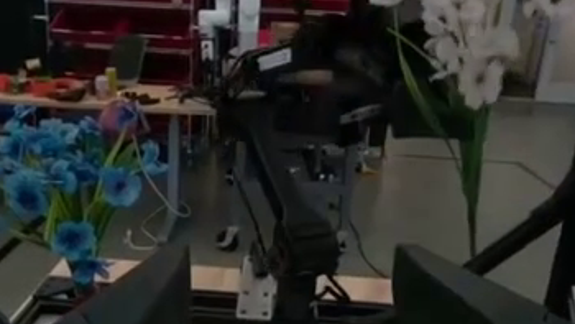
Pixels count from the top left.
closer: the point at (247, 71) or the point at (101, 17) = point at (247, 71)
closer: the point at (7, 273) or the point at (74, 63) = point at (7, 273)
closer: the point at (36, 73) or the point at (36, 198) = point at (36, 198)
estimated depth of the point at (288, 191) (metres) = 0.74
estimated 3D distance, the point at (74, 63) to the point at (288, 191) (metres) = 3.31
